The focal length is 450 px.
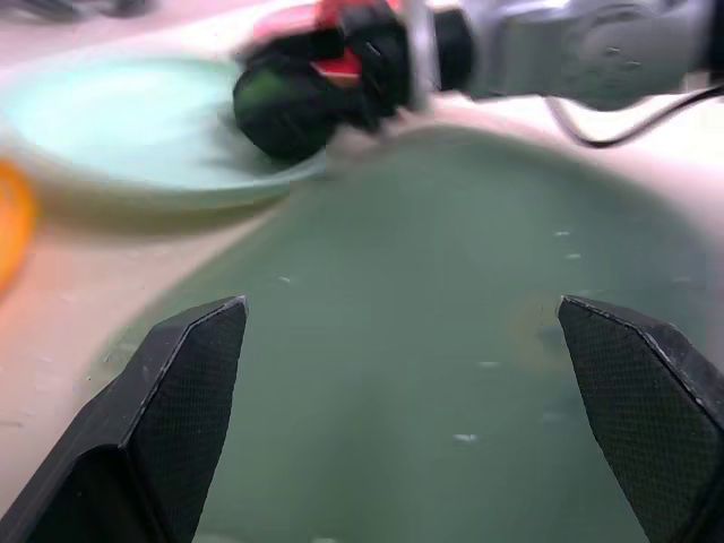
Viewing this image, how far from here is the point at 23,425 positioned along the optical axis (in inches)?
6.05

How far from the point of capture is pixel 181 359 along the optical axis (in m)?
0.068

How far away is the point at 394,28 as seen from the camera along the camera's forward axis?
0.249m

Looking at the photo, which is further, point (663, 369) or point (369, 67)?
point (369, 67)

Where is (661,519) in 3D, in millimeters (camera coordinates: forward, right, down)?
(67, 46, 38)

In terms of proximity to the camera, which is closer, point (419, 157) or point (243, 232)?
point (243, 232)

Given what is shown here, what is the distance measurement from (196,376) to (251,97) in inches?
8.72

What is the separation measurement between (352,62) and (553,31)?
112mm

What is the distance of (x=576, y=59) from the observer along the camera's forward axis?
0.773 feet

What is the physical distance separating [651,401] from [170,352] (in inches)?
2.94

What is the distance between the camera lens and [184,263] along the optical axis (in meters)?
0.216

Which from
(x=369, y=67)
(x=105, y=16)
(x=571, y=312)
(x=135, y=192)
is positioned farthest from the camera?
(x=105, y=16)

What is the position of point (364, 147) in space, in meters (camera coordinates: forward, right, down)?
(0.296, 0.002, -0.083)

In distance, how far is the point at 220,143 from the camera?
289 millimetres

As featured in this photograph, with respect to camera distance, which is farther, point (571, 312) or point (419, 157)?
point (419, 157)

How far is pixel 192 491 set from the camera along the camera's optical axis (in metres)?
0.070

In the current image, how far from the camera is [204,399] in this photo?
0.076 metres

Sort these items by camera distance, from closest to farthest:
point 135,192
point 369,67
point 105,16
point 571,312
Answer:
1. point 571,312
2. point 135,192
3. point 369,67
4. point 105,16

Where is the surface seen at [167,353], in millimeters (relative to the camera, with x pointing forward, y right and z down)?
(67, -29, 12)

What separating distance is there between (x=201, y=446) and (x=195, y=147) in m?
0.250

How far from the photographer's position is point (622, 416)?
0.253 ft

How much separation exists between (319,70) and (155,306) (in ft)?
0.549

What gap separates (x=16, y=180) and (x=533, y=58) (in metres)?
0.283
